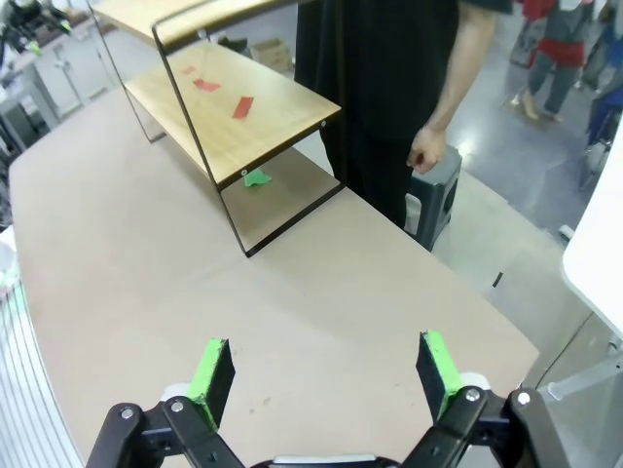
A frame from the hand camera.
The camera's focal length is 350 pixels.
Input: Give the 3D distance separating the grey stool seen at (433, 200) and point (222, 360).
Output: 118.6 cm.
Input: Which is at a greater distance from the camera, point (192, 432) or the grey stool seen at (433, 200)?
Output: The grey stool seen at (433, 200).
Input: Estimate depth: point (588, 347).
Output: 110.6 cm.
